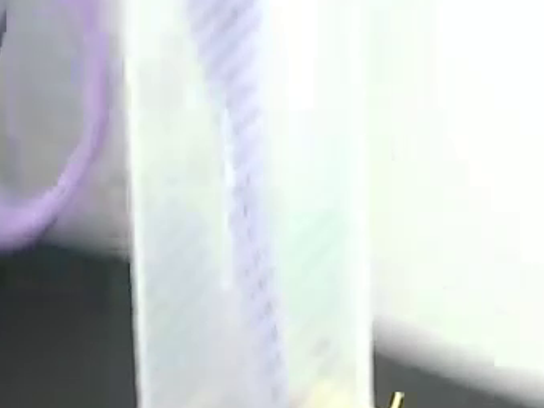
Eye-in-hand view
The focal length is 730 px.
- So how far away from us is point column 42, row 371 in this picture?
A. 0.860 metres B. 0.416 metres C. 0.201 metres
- B.
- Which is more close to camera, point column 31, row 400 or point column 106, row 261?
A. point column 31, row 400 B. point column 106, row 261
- A.
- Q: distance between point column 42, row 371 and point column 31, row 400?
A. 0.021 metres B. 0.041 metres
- A.
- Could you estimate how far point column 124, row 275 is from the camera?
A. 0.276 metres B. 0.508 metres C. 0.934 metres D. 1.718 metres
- B.
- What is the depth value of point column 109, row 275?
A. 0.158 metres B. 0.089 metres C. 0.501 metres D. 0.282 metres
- C.
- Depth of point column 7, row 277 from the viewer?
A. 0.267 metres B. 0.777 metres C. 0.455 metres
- C.
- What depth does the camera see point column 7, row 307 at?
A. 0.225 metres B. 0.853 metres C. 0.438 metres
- C.
